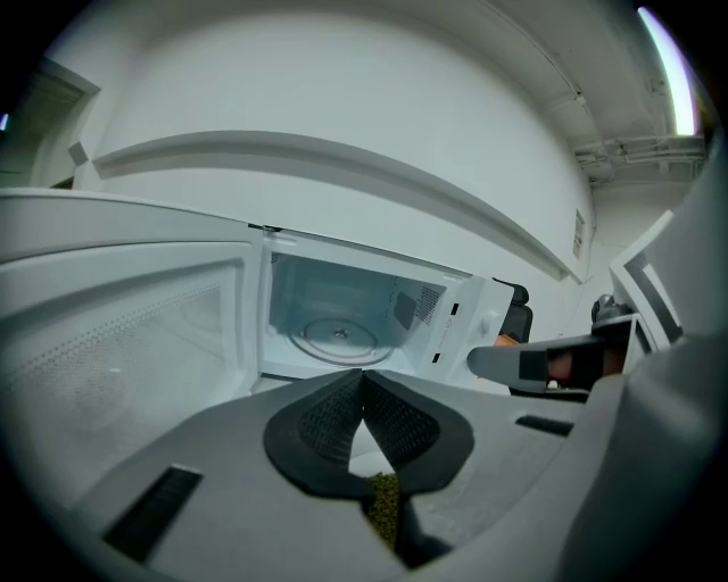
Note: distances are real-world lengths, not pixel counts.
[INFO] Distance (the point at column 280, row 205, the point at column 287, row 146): 318 millimeters
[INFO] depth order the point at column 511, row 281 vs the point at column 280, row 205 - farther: The point at column 511, row 281
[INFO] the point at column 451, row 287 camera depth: 276 millimeters
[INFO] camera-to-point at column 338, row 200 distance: 838 millimeters
